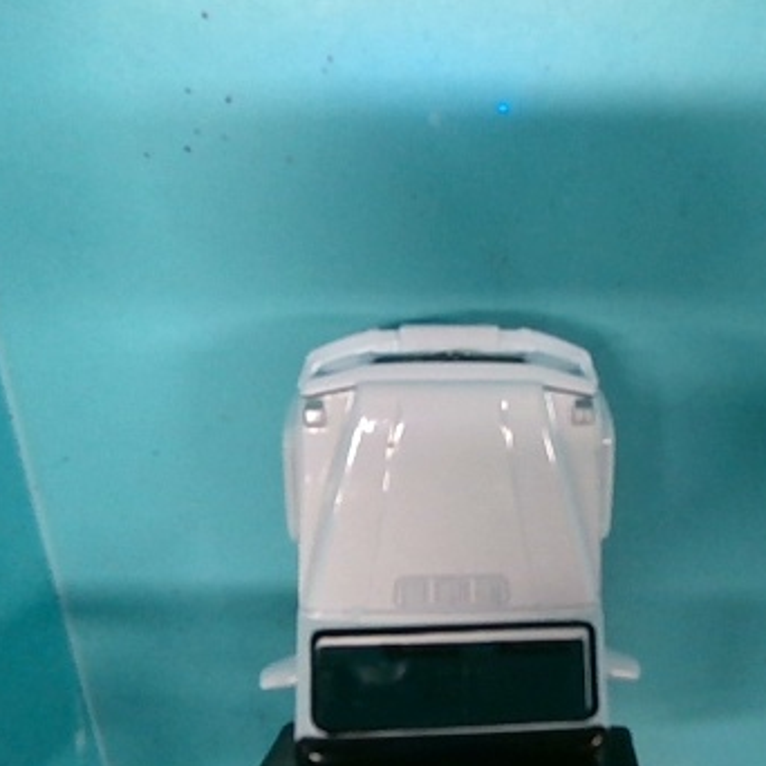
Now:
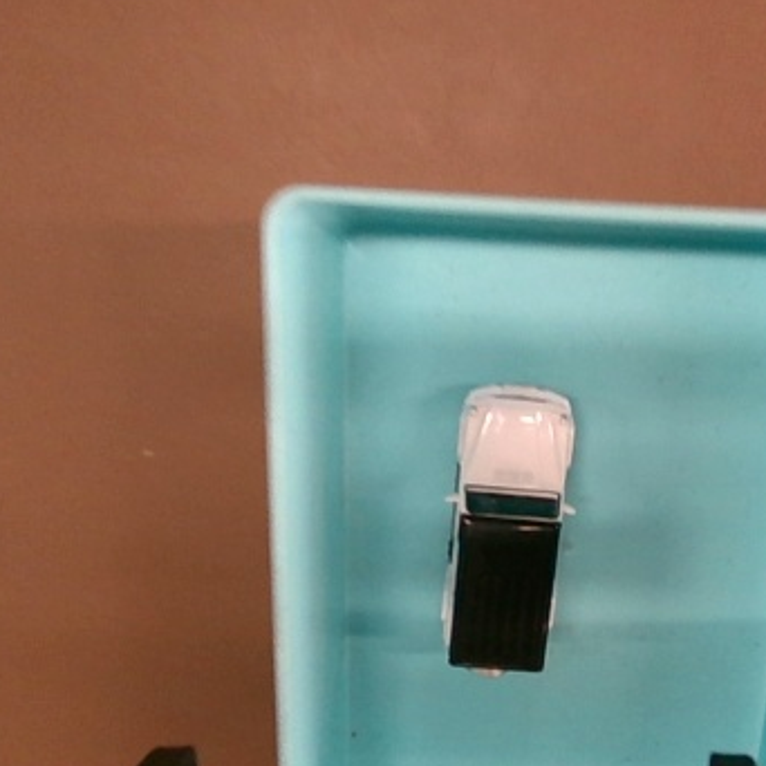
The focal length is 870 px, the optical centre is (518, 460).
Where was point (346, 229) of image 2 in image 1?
out of view
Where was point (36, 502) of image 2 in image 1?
out of view
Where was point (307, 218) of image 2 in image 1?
out of view
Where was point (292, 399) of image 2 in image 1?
out of view
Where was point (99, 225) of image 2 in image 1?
out of view
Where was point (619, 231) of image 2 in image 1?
out of view
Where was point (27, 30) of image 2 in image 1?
out of view
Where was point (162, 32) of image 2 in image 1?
out of view
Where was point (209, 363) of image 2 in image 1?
out of view
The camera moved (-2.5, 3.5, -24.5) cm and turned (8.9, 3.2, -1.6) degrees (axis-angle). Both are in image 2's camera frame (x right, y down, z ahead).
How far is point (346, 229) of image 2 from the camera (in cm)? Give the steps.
Same point in image 1: out of view, so can't triangulate
Estimated depth ≈ 37.1 cm
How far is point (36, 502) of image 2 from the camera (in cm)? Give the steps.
Same point in image 1: out of view, so can't triangulate
Estimated depth ≈ 41.1 cm
